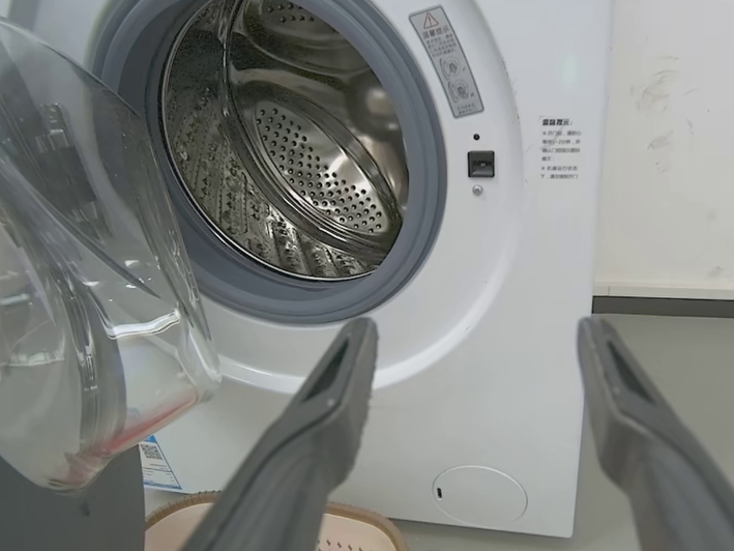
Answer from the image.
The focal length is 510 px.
(1) Give me the direct distance from the surface at (552,342) to the surface at (618,291).
Solution: About 0.649 m
(2) Say the depth of the surface at (338,294).
Solution: About 0.540 m
(3) How far does the surface at (59,317) lie from the point of view of this shot?
Solution: About 0.255 m
(4) What's the camera depth reading for the surface at (550,371)?
Solution: About 0.474 m
